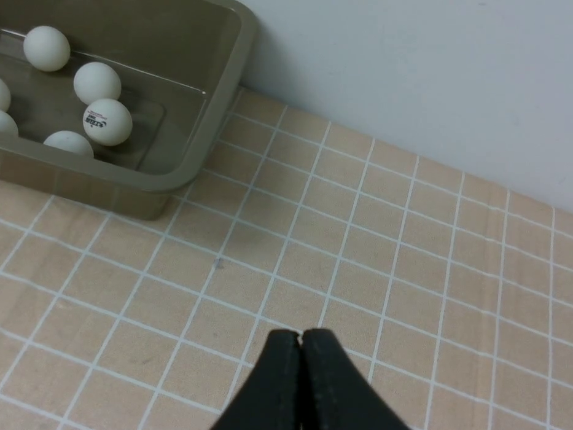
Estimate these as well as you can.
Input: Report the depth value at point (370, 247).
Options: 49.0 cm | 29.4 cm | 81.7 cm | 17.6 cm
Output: 49.0 cm
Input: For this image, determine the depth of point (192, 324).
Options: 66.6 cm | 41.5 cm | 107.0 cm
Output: 41.5 cm
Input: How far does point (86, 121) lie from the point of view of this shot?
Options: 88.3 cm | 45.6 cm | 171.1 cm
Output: 45.6 cm
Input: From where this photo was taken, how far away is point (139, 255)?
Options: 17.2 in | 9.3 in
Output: 17.2 in
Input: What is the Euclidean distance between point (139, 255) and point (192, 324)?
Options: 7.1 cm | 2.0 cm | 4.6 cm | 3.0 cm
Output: 7.1 cm
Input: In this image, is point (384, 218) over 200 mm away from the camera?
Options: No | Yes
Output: Yes
